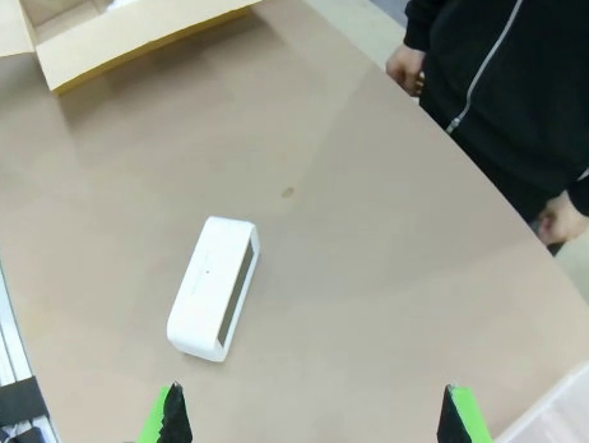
What depth does the camera see pixel (152, 84) at? Use mm.
657
What's the camera depth reading for pixel (550, 204)? Use mm.
661
What is the distance between the camera and pixel (578, 284)? Use mm.
1532
What's the camera depth reading for pixel (511, 56)? Use mm.
533
